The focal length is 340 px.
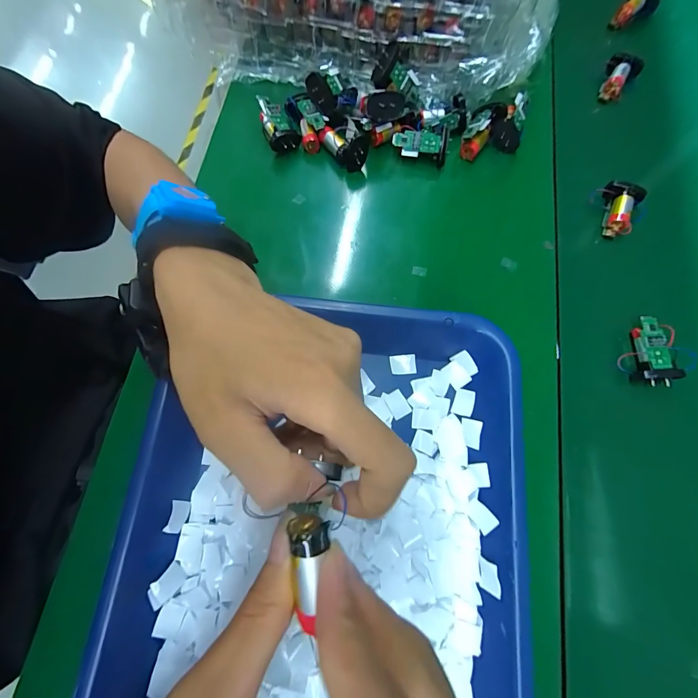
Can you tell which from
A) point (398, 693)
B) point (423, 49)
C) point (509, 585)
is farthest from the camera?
point (423, 49)

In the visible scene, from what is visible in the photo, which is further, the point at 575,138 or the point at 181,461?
the point at 575,138

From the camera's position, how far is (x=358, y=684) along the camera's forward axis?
8.8cm

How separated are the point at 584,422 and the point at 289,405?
0.568 meters

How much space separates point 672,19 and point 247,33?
513 millimetres

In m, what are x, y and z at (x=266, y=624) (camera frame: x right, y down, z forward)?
(-0.028, 0.093, 0.114)

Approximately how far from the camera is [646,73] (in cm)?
43.6

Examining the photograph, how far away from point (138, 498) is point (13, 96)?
0.897 ft

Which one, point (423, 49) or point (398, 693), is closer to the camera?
point (398, 693)

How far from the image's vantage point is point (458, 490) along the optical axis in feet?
0.777

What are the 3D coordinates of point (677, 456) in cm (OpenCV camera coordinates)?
(46.6, 15.2, 47.8)

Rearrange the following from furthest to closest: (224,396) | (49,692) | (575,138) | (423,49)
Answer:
(575,138), (423,49), (49,692), (224,396)

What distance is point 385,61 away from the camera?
29.5 cm

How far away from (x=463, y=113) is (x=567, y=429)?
47.8cm

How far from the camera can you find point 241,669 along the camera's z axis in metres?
0.108

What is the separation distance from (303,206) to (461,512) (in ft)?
0.957

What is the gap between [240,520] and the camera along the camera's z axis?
9.25 inches

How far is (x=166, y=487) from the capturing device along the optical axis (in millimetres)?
233

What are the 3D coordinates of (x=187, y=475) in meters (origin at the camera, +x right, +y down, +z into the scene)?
(-0.116, 0.091, 0.241)

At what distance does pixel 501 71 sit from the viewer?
0.301 meters

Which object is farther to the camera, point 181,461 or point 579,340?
point 579,340

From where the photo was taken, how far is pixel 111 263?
0.445 metres
